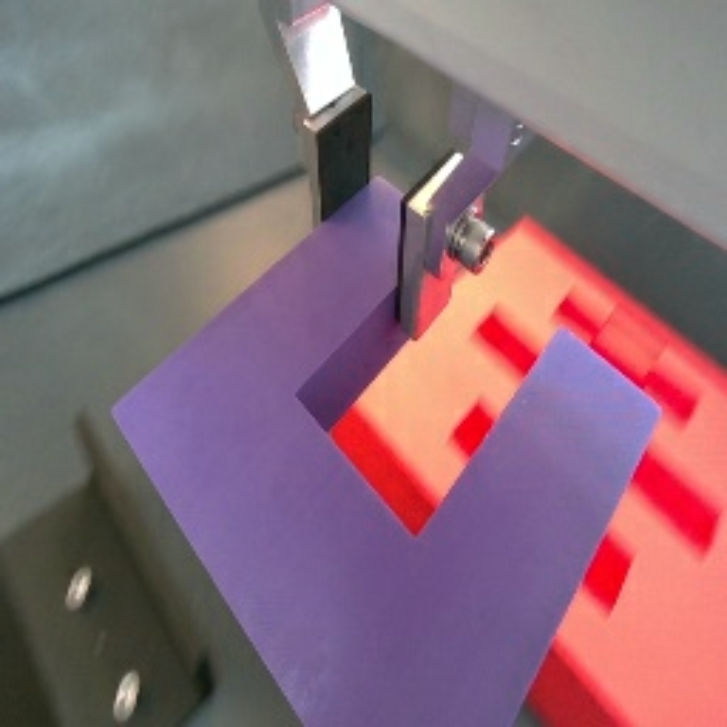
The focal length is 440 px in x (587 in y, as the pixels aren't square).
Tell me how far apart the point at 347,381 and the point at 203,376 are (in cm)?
4.4

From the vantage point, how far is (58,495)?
0.257 m

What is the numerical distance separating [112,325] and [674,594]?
1.246ft

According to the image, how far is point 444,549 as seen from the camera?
0.328ft

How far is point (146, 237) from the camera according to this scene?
1.251 ft

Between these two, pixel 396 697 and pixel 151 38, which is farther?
pixel 151 38

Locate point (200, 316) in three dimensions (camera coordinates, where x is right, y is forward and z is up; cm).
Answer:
(-12.3, 34.9, 2.7)

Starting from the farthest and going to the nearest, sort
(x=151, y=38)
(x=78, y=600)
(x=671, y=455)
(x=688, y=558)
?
(x=151, y=38)
(x=671, y=455)
(x=688, y=558)
(x=78, y=600)

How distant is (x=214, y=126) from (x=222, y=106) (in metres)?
0.019

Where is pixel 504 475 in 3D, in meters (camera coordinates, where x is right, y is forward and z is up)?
(0.036, 0.108, -0.021)

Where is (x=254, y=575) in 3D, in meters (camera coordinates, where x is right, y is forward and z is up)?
(-0.023, 0.098, -0.035)

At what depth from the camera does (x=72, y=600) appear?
22.0 cm

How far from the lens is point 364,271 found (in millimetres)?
138

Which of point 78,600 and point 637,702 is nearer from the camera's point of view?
point 637,702

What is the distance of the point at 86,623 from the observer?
0.220 meters

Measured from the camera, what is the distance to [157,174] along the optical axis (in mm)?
386

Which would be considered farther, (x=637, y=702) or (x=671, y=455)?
(x=671, y=455)

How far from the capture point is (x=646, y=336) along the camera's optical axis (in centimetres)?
34.3

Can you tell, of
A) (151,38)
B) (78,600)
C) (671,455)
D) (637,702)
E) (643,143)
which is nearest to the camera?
(643,143)

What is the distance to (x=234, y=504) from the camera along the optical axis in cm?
10.5

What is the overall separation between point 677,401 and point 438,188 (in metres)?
0.299

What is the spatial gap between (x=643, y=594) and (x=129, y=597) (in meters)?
0.267

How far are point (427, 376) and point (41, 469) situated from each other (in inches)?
9.41
